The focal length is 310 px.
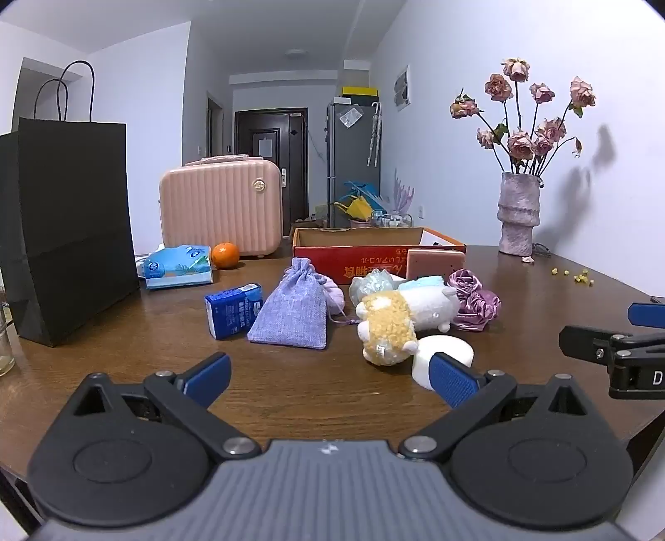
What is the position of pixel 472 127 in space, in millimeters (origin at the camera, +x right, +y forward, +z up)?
(717, 1329, 769)

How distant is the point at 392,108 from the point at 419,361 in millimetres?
2896

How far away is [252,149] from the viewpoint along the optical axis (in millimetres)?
4635

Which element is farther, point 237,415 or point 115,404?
point 237,415

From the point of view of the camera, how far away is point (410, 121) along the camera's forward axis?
217.9 centimetres

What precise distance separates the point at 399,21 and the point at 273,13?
48.63 inches

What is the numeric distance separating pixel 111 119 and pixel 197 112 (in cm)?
97.0

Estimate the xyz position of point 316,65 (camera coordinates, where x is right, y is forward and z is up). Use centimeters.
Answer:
(-22.0, 378.3, 311.7)

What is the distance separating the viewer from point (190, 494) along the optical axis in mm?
41

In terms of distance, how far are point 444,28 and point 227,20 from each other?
225.5 centimetres

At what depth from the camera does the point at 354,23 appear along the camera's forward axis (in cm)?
237.2

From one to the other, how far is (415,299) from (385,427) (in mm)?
157

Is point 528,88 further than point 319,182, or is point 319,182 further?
point 319,182

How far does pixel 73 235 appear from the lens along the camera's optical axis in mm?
346

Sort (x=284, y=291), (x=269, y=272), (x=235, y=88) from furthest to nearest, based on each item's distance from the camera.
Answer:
(x=235, y=88) > (x=269, y=272) > (x=284, y=291)

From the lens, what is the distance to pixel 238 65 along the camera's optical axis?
141.12 inches

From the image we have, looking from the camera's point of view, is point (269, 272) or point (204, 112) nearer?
point (269, 272)

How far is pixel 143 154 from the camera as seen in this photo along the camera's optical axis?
8.051 feet

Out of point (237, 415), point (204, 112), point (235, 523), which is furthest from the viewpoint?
point (204, 112)

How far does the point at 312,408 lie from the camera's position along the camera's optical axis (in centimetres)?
25.2

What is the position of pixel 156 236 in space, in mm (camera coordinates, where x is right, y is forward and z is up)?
(-1742, 2731, 419)

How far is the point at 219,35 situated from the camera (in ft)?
8.351

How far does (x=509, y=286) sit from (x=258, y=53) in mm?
4189
